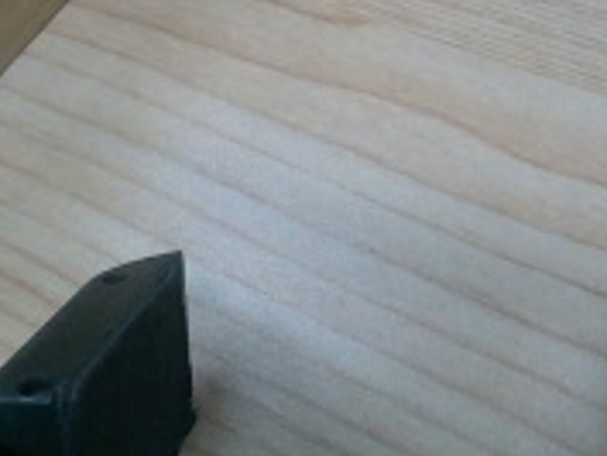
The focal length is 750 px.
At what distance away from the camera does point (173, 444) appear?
0.088 metres

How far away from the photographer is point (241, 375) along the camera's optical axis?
10.6cm

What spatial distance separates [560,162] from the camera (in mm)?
122

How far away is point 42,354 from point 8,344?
0.163ft

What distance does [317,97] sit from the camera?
13.3 cm

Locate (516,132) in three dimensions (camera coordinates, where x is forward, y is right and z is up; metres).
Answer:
(0.126, 0.037, 0.016)

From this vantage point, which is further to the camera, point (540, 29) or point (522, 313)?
point (540, 29)

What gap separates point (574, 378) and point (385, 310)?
2.9cm

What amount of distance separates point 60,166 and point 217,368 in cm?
4.7

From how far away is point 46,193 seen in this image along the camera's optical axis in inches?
4.96

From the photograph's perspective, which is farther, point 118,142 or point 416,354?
point 118,142

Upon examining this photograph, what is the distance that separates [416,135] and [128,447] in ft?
0.247

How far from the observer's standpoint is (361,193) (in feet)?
0.399

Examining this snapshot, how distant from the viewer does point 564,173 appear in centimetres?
12.1

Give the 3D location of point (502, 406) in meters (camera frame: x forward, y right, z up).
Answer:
(0.101, 0.028, -0.025)

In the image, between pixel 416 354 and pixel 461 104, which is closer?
pixel 416 354

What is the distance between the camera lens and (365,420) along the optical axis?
101 mm

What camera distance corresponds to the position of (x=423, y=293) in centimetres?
11.1

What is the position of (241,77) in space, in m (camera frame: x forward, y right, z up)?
(0.137, -0.011, 0.027)

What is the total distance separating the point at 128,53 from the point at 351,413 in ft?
0.262

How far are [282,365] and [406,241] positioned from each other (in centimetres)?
2.8
